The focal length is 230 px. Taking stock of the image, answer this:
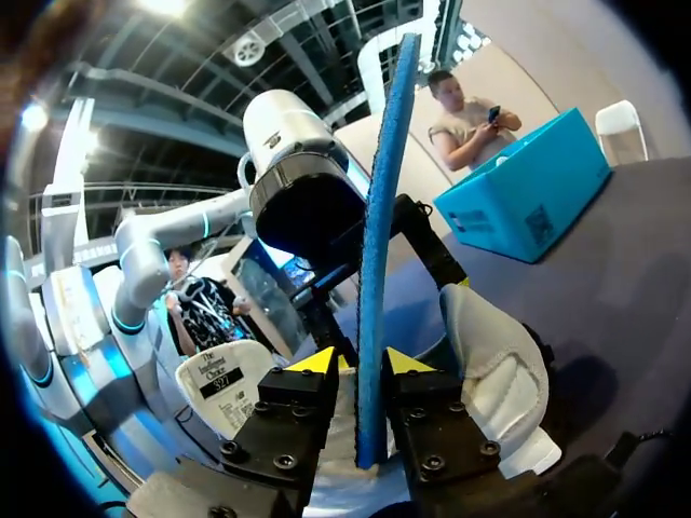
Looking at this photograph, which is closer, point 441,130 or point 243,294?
point 441,130

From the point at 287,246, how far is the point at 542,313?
0.246 m

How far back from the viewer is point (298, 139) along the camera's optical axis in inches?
7.17

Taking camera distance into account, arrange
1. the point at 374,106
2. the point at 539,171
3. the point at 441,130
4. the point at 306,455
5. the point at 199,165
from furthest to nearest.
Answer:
the point at 374,106 > the point at 199,165 > the point at 441,130 > the point at 539,171 > the point at 306,455

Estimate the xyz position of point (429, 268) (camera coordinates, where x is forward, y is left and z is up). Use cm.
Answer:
(15.6, -4.8, -0.2)

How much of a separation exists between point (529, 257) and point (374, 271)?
28.8 centimetres

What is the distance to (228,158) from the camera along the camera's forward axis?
4.364 metres

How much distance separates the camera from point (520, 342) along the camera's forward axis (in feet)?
0.259

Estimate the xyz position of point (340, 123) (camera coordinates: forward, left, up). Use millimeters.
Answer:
(5436, 562, 3953)

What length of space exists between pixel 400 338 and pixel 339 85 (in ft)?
19.879

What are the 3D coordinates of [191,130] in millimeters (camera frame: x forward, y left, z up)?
(3063, 3477, 2786)

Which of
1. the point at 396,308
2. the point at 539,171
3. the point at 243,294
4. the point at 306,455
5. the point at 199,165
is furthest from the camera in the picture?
the point at 199,165

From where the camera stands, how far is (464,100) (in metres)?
1.014

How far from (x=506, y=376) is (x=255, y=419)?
0.328ft

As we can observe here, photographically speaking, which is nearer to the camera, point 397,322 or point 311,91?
point 397,322

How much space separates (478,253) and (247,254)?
2558 millimetres

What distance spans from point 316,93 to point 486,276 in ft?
19.298

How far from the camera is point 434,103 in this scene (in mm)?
1788

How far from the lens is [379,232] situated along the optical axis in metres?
0.084

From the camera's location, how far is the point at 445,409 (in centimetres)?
6.5

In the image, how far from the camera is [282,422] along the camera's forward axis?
6.1 centimetres

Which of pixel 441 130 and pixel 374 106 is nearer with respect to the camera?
pixel 441 130

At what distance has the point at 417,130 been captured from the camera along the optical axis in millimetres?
1908
